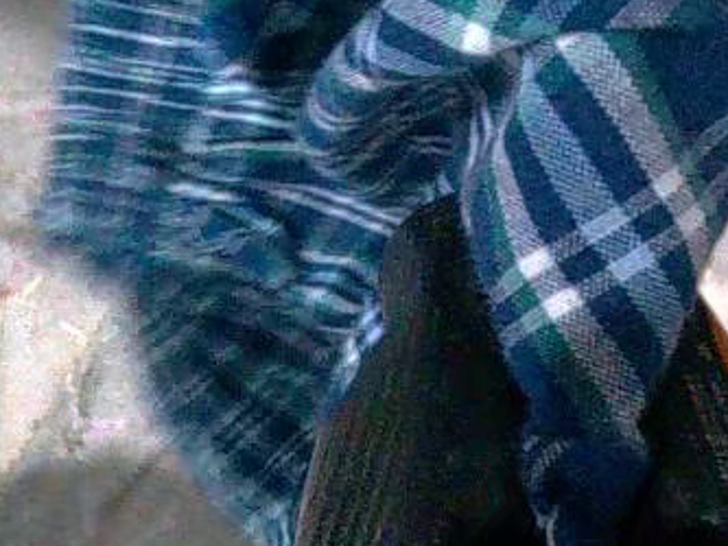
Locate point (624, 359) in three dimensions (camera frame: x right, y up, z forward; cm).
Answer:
(1.8, -0.6, 5.9)

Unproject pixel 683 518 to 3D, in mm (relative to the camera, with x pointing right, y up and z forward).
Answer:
(20, -16, 56)

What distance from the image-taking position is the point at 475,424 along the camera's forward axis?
2.26 inches

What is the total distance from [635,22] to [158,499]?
728mm

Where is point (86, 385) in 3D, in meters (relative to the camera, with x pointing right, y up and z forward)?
(-0.228, -0.092, 0.774)

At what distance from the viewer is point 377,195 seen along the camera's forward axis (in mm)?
120

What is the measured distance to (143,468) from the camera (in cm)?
74.6

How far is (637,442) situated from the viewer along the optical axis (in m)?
0.060

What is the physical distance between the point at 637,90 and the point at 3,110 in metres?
0.907

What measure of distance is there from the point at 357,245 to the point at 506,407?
0.075m

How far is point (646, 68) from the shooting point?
0.056 metres

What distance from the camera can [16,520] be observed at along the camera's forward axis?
2.414ft

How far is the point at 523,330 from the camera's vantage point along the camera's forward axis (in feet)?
0.199

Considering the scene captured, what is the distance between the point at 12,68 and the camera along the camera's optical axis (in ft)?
2.934

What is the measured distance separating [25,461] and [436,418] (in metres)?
0.759

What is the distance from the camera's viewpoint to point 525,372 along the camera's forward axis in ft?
0.199

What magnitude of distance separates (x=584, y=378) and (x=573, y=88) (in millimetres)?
19
